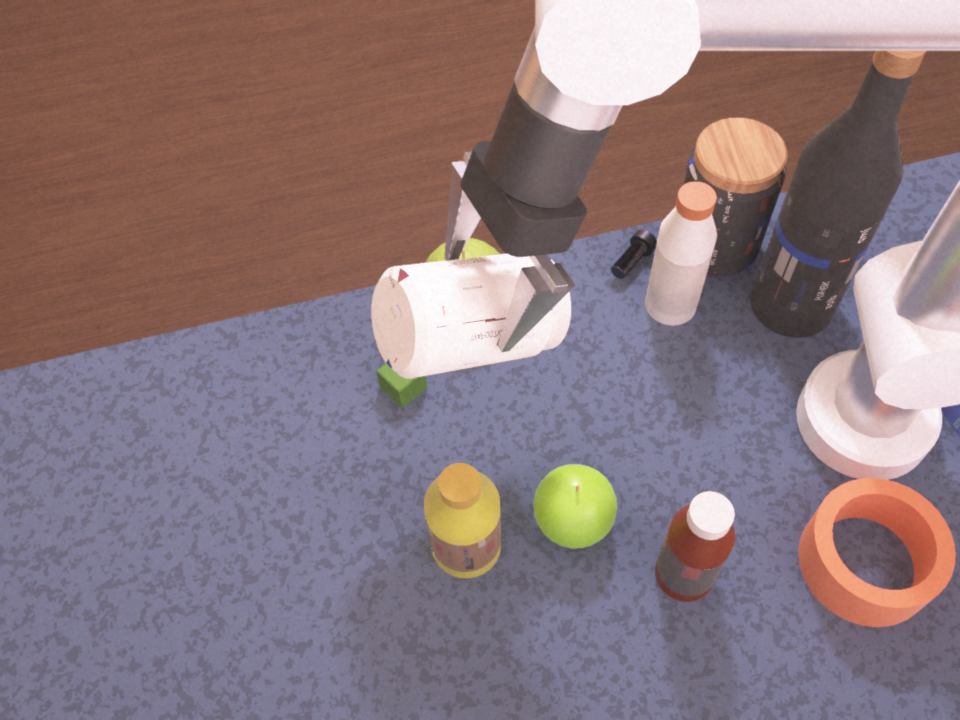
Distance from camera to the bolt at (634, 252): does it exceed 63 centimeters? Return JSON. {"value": true}
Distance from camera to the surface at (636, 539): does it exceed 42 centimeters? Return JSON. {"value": true}
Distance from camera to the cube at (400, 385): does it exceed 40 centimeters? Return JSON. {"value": true}
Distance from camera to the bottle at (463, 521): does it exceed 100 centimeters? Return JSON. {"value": false}
